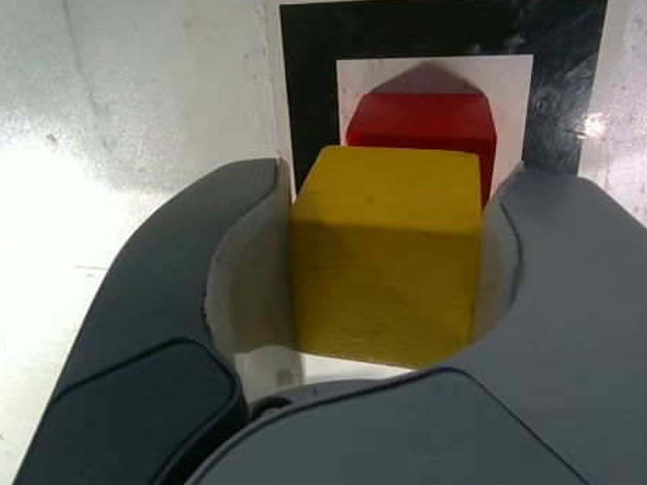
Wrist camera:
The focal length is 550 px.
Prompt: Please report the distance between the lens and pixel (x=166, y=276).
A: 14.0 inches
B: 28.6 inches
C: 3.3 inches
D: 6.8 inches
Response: C

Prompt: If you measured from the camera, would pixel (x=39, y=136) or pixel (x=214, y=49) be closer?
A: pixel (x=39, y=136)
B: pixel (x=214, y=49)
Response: B

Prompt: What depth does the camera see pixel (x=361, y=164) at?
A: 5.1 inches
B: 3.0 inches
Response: A

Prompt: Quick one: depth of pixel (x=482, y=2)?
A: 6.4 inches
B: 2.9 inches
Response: A

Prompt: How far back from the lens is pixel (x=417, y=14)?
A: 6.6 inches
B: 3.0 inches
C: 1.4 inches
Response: A

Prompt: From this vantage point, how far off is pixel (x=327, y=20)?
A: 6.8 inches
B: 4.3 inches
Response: A

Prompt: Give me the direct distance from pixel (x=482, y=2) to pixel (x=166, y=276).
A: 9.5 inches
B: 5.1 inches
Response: B

